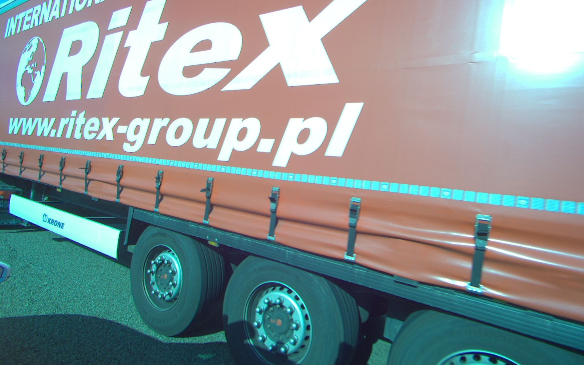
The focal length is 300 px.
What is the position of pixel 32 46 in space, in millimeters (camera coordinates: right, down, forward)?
(-3948, -2103, 4546)

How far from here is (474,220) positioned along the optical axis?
6.00 feet

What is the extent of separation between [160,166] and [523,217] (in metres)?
2.94

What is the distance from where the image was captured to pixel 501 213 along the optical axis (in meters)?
1.68

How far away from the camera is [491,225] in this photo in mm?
1488

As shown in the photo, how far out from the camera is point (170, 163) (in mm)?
2749

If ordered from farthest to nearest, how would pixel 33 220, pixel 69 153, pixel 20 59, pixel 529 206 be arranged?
pixel 20 59 > pixel 33 220 > pixel 69 153 > pixel 529 206

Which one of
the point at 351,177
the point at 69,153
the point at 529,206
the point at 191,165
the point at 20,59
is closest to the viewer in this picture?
the point at 529,206

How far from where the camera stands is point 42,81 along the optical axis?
4243 mm

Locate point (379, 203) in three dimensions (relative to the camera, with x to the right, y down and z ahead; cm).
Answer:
(63, 9, 221)

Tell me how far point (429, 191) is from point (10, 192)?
20.8ft

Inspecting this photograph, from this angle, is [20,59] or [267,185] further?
[20,59]

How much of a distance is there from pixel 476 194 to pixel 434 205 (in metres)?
0.24

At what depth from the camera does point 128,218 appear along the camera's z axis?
4004 millimetres

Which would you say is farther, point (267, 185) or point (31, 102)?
point (31, 102)

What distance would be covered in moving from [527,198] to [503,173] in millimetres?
186

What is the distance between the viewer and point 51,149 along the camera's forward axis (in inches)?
161

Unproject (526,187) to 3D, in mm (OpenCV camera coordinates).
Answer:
(1373, -17, 1771)

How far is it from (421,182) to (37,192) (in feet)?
19.5

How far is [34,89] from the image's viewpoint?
4.35m

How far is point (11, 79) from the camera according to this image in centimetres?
484

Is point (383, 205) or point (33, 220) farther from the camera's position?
point (33, 220)

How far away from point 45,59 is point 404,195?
17.0 feet
